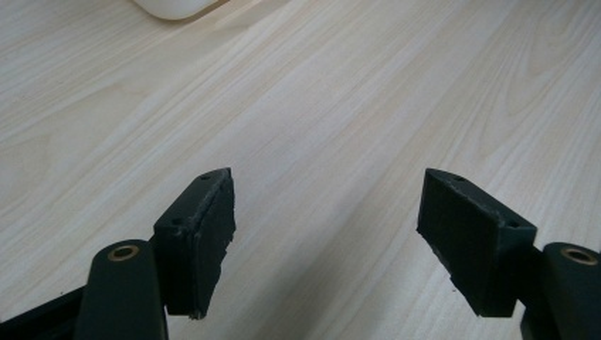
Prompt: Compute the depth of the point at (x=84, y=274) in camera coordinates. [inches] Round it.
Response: 5 inches

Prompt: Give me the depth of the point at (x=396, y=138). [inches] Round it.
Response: 7 inches

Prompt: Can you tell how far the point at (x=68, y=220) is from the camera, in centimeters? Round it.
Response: 14 centimeters

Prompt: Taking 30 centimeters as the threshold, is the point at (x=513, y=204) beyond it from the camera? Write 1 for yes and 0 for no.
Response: 0

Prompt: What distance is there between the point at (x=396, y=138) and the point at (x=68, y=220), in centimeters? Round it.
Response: 17 centimeters

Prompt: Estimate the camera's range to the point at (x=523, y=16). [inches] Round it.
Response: 9 inches

